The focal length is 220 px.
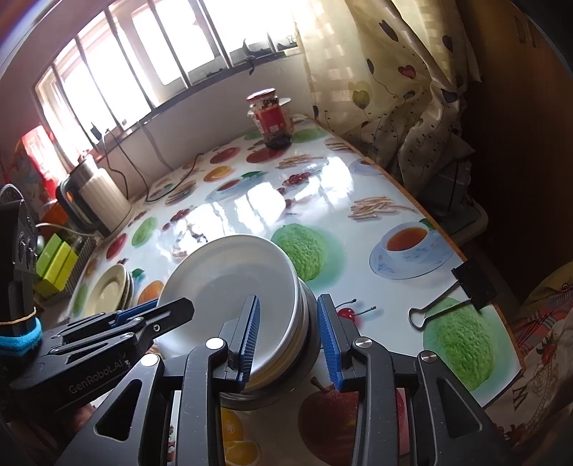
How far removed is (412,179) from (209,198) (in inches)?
18.87

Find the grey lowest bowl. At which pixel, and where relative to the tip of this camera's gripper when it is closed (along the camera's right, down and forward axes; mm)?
[271, 380], offset (-10, 46, -14)

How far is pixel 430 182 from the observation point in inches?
20.37

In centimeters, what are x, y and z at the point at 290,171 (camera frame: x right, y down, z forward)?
(0.8, -12.9, 37.9)

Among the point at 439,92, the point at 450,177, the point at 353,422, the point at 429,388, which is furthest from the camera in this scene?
the point at 450,177

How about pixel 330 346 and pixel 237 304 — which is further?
pixel 237 304

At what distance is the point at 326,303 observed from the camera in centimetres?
10.5

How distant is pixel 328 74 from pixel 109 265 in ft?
2.341

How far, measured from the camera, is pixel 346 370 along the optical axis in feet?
0.217

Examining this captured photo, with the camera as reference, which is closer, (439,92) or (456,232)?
(439,92)

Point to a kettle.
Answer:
(96, 200)

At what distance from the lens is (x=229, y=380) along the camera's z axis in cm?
6.2

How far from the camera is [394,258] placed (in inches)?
8.09

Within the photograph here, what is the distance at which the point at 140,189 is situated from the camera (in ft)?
2.160

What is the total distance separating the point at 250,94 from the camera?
557 millimetres

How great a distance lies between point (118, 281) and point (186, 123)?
52.8 centimetres

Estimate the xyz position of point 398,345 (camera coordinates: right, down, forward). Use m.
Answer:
(0.093, 0.084, 0.151)

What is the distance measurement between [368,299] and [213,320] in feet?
0.443

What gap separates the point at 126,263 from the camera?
37.0 cm
